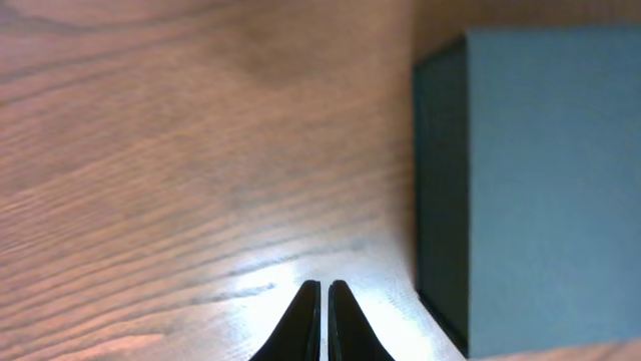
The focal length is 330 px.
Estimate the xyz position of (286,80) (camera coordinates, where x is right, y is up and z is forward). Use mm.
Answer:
(-26, 73, 238)

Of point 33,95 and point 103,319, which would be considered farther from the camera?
point 103,319

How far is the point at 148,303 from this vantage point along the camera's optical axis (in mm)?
249

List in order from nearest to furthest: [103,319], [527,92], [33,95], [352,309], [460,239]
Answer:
[352,309]
[527,92]
[460,239]
[33,95]
[103,319]

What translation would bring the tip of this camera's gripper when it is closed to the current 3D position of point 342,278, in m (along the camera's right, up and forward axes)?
(0.016, -0.044, 0.166)

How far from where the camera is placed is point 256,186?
0.246m

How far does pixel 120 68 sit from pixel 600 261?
331mm

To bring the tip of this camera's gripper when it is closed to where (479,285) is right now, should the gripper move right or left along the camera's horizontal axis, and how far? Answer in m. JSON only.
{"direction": "right", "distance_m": 0.089}

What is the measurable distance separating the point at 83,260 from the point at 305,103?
0.666ft

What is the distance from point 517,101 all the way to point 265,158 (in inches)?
6.48

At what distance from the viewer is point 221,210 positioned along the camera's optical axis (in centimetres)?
24.5

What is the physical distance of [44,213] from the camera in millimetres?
234

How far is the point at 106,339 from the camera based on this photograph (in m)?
0.250

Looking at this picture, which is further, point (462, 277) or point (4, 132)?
point (4, 132)

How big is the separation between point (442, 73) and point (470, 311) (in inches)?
5.55

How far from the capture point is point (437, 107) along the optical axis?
0.210 meters

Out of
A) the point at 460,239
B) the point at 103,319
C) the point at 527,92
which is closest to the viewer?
the point at 527,92

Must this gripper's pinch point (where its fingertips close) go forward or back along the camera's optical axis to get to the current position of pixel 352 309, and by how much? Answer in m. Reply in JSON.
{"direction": "back", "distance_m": 0.022}

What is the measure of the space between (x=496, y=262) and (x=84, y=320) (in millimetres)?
293

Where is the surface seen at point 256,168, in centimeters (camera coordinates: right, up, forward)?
(-4.9, 0.9, 24.4)

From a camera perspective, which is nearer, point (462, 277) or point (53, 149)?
point (462, 277)

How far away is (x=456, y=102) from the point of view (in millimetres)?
182

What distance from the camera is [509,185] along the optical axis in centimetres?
17.5

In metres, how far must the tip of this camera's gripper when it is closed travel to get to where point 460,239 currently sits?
0.125

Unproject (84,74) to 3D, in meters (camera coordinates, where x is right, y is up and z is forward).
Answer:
(-0.167, 0.074, 0.225)

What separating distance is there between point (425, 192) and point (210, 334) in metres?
0.201

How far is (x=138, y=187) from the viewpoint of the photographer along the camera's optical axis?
238 millimetres
